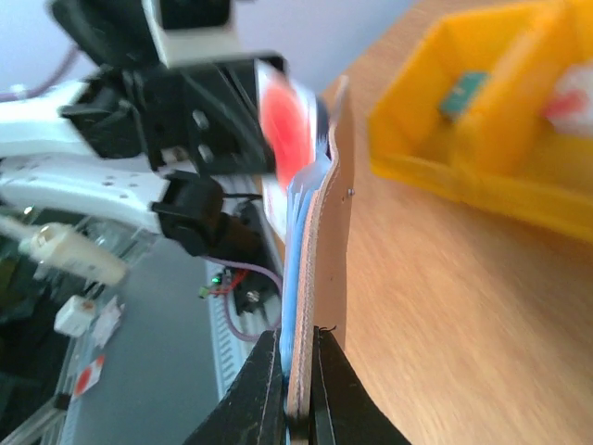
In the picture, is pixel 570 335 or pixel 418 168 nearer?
pixel 570 335

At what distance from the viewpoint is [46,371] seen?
3.14 m

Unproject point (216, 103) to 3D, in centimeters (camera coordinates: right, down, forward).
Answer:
(-4.0, -6.0, 18.8)

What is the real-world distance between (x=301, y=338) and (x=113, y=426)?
23.56 inches

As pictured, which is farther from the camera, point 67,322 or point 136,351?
point 67,322

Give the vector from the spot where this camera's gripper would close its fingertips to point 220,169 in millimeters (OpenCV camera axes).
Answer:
(-43, -63, 118)

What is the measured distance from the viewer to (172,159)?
237mm

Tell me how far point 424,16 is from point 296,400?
25.31 inches

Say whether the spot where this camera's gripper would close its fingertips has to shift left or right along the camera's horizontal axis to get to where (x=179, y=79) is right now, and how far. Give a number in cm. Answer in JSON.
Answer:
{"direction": "left", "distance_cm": 6.5}

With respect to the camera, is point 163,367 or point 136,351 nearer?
point 163,367

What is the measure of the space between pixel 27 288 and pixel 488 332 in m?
5.78

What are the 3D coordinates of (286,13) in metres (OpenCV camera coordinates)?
(-0.013, -0.365, 0.641)

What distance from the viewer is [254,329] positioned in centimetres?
43.8

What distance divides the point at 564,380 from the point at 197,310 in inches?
17.70

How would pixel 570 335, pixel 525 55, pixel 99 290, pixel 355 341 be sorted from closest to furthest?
pixel 570 335, pixel 525 55, pixel 355 341, pixel 99 290

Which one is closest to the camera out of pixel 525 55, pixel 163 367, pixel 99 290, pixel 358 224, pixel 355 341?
pixel 525 55

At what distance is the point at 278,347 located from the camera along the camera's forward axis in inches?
3.11

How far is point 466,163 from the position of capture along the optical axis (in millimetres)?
295

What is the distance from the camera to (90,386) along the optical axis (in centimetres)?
64.0

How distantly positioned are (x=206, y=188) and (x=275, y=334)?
380 mm

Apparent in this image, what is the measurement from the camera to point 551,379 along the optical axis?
0.762ft

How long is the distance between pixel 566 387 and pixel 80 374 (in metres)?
0.77

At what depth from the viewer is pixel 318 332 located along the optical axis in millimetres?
86

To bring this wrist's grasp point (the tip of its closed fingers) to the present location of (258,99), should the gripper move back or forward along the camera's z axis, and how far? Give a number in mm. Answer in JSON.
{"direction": "forward", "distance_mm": 93}

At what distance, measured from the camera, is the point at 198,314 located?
1.761 ft

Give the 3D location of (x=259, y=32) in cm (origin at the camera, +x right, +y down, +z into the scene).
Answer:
(-6.1, -33.4, 64.7)

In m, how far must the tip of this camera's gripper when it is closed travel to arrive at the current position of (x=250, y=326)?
0.37
